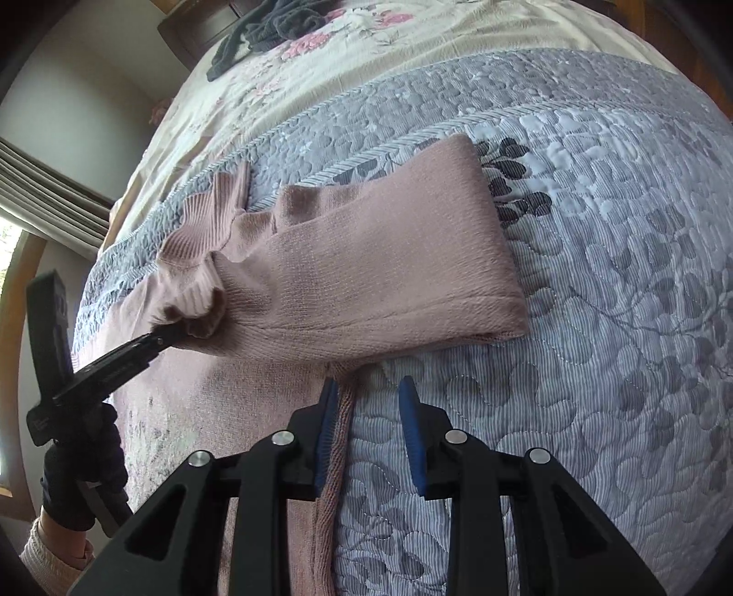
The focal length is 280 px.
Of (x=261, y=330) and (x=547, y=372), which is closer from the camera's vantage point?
(x=547, y=372)

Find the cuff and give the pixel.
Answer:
(197, 293)

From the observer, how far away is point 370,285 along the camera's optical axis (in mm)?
169

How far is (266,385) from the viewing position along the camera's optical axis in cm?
20.9

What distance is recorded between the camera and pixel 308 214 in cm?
23.6

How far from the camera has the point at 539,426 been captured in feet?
0.382

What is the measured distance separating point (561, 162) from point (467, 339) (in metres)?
0.153

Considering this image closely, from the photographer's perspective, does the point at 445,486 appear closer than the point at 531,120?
Yes

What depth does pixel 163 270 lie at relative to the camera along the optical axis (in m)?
0.342

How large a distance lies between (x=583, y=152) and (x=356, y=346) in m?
0.220

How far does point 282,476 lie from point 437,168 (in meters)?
0.181

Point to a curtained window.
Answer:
(46, 193)

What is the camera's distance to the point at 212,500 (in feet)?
0.177

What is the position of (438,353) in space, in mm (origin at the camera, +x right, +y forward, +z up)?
(41, 156, -24)

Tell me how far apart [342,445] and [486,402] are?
90mm

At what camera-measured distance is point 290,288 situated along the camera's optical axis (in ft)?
0.630

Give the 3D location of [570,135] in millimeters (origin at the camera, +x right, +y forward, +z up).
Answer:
(161, 144, 139)

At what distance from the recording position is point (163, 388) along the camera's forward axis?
271 mm

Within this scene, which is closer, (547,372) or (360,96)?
(547,372)
